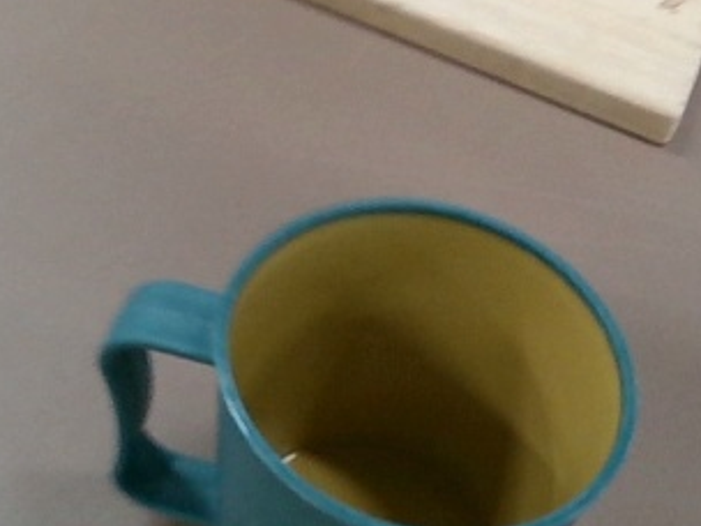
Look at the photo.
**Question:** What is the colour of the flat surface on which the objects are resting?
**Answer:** Greyish brown

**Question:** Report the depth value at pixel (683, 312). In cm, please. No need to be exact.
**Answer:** 32 centimetres

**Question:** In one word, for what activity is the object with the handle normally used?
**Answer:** Drinking

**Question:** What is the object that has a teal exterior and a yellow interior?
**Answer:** The object is a mug.

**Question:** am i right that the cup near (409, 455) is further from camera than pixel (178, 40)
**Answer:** no

